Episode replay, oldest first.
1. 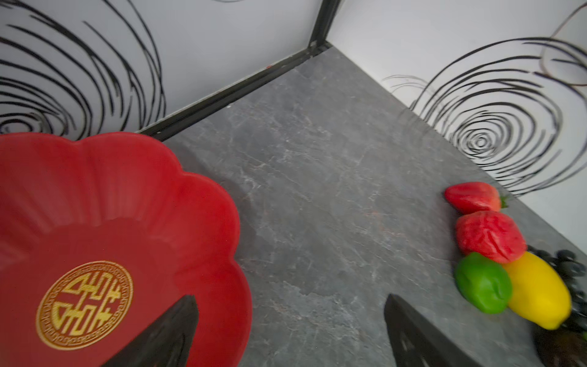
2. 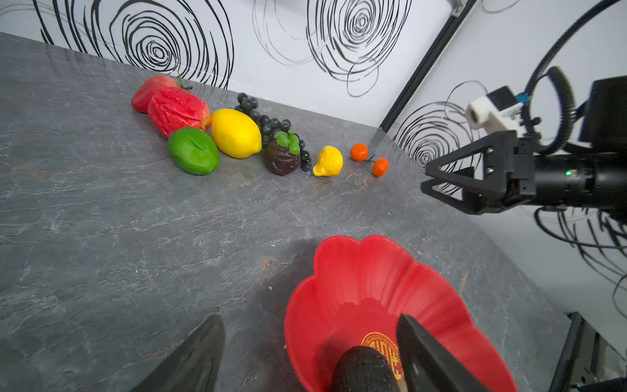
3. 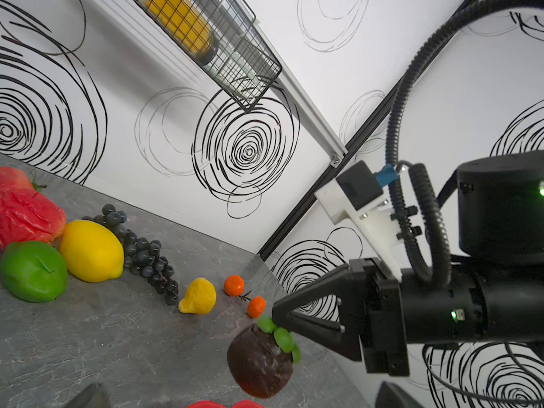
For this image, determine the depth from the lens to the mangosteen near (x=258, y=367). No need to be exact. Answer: 24cm
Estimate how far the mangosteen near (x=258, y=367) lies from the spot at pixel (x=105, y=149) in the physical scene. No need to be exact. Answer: 52cm
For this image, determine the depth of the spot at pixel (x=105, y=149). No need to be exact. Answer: 57cm
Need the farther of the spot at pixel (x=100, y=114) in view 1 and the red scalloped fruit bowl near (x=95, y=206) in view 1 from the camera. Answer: The spot at pixel (x=100, y=114) in view 1
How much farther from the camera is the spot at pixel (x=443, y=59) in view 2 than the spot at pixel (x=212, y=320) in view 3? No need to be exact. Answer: 25cm
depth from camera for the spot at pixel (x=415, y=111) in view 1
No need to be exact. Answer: 49cm
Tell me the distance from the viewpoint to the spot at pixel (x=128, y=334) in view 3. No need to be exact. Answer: 34cm
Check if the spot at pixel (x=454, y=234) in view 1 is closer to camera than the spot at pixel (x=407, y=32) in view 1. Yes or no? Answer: Yes
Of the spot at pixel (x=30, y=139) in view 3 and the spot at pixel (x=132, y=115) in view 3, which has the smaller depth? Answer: The spot at pixel (x=30, y=139) in view 3
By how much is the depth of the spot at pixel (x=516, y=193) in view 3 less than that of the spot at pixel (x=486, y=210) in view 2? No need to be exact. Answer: 10cm
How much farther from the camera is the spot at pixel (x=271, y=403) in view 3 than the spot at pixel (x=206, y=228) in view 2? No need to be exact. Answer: 17cm
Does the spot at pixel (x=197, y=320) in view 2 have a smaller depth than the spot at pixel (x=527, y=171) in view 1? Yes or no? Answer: Yes
